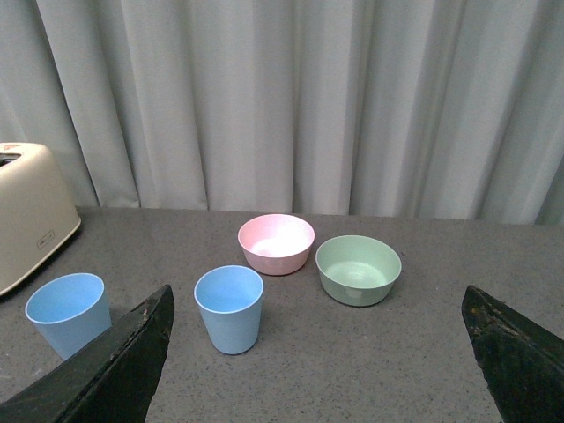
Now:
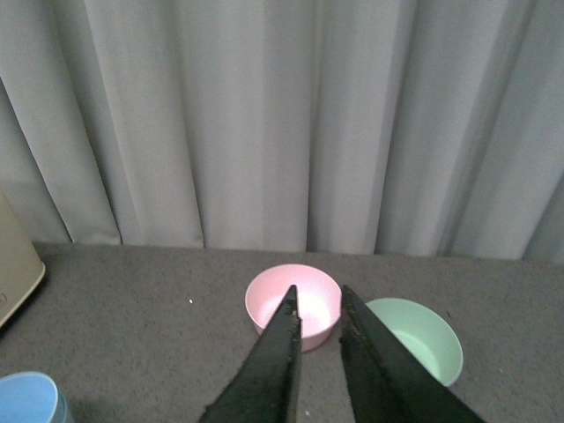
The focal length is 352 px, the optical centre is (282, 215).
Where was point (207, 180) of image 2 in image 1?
[211, 150]
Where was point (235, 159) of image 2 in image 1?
[233, 132]
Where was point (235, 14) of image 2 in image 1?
[232, 17]
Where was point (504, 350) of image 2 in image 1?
[442, 276]
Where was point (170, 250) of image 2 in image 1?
[180, 211]
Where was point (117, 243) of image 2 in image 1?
[137, 206]
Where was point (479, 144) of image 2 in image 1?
[430, 121]
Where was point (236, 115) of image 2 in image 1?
[233, 96]
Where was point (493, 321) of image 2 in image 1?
[437, 258]
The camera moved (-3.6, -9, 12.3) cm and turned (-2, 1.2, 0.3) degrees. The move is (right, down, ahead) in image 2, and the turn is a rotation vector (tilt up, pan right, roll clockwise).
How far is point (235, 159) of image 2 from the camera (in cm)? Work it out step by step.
Match in image 1: (233, 132)
Lens distortion: small
Corrected for the turn = (233, 132) rotated by (2, -1.2, -0.3) degrees = (225, 119)
Disparity in y = 119 - 159 = -40 px
Pixels from centre = 119 - 215 = -96 px
Depth = (focal length * move down - pixels from centre * move ahead) / disparity = (352 * (-9) - (-96) * 12.3) / (-40) = (-3168 - (-1180.8)) / (-40) = -1987.2 / (-40) = 49.7 cm
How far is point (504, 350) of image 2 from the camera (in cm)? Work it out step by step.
Match in image 1: (442, 276)
Lens distortion: small
Corrected for the turn = (442, 276) rotated by (2, -1.2, -0.3) degrees = (433, 262)
Disparity in y = 262 - 350 = -88 px
Pixels from centre = 262 - 215 = 47 px
Depth = (focal length * move down - pixels from centre * move ahead) / disparity = (352 * (-9) - 47 * 12.3) / (-88) = (-3168 - 578.1) / (-88) = -3746.1 / (-88) = 42.6 cm
